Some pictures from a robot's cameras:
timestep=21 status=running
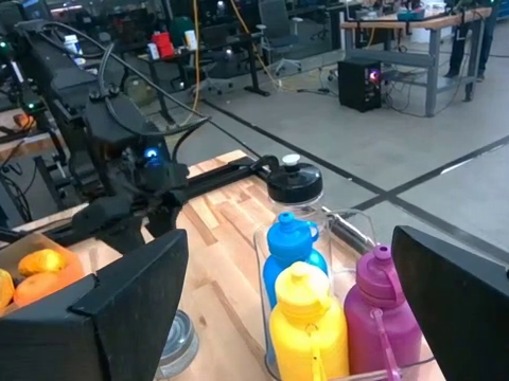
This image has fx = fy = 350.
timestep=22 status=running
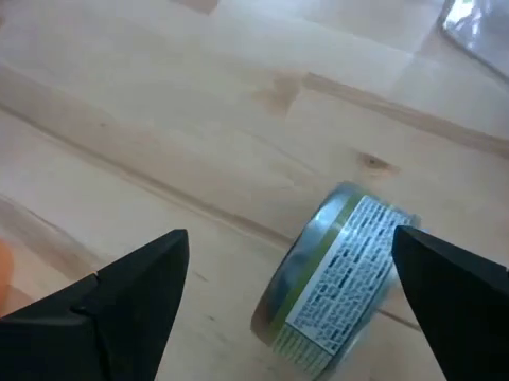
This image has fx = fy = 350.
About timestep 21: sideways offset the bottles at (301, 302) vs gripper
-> right 1.9 cm
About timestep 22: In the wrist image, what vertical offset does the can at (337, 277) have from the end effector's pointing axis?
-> down 1.6 cm
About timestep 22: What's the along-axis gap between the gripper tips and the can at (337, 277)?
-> 0.8 cm
